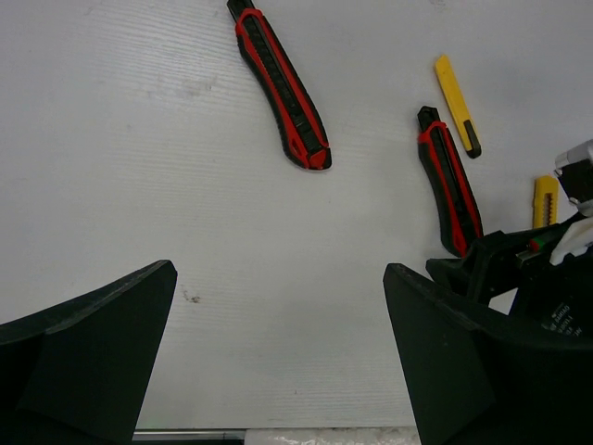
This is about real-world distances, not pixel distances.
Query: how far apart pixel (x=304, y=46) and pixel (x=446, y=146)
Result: Approximately 6.2 inches
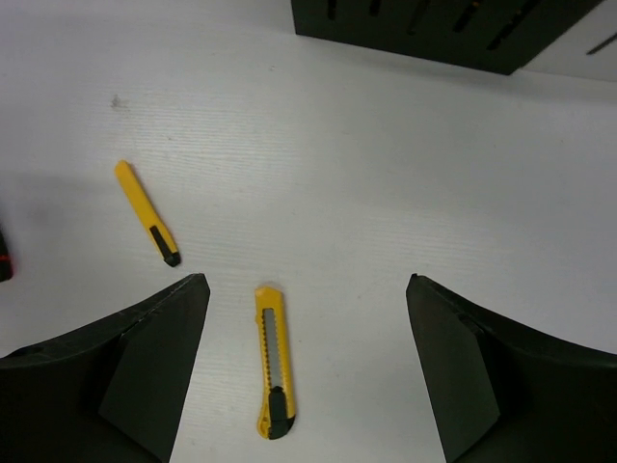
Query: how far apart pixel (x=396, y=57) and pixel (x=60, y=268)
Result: Approximately 13.7 inches
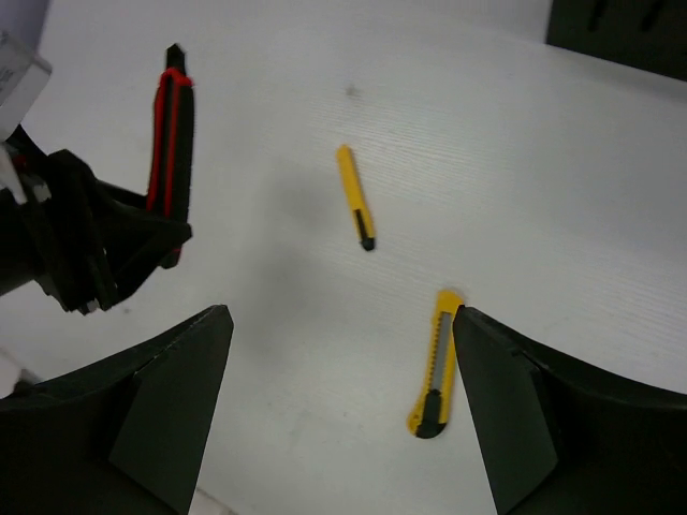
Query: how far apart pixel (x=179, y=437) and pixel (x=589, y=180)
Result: Approximately 13.4 inches
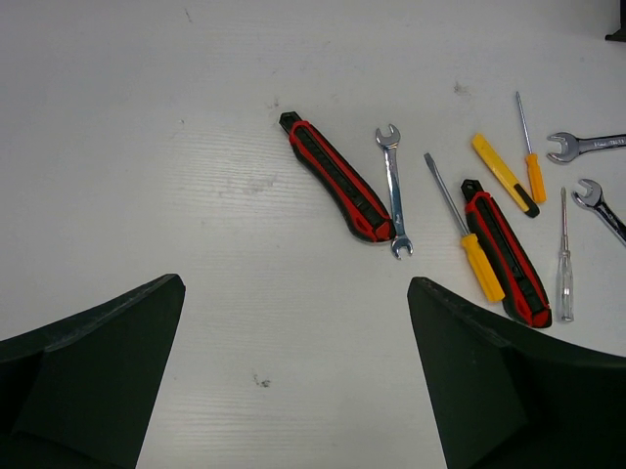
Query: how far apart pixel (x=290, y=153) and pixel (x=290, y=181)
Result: Approximately 1.1 inches
